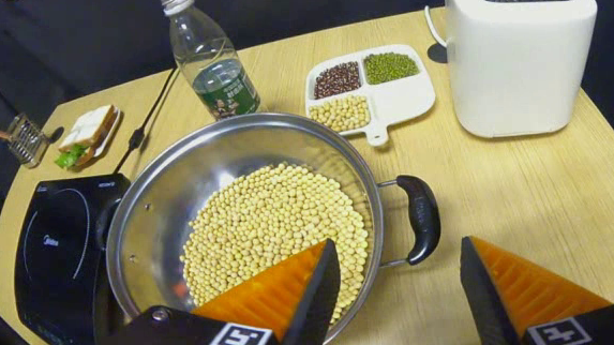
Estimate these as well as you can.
[request] Who's farther from the camera here, the round stainless-steel pot located at (x=156, y=216) or the spot at pixel (x=513, y=308)?
[reply] The more distant is the round stainless-steel pot located at (x=156, y=216).
[request] Please determine how far apart the round stainless-steel pot located at (x=156, y=216) and the white toaster located at (x=518, y=36) are. Round it.
[reply] About 39 cm, straight-line.
[request] Can you tell if the spot at pixel (x=387, y=331) is closer to the camera than the white toaster located at (x=518, y=36)?
[reply] Nope
[request] Which sits closer to the camera, the spot at pixel (x=126, y=255) or the spot at pixel (x=438, y=324), in this frame?
[reply] The closer one is the spot at pixel (x=438, y=324).
[request] For my depth test, please say which of the spot at pixel (x=234, y=192) and the spot at pixel (x=326, y=297) is the farther object.
[reply] The spot at pixel (x=234, y=192) is deeper.
[request] In this picture, how far from the camera is the spot at pixel (x=387, y=218)? Round it.
[reply] It's about 30 cm away.
